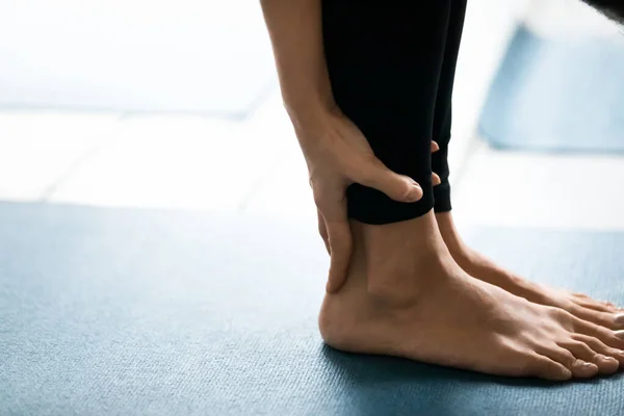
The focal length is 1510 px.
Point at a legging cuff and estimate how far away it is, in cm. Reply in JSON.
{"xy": [384, 206], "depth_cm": 160.8}
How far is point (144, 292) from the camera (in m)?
1.897
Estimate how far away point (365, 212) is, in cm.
162.2
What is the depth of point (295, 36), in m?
1.547
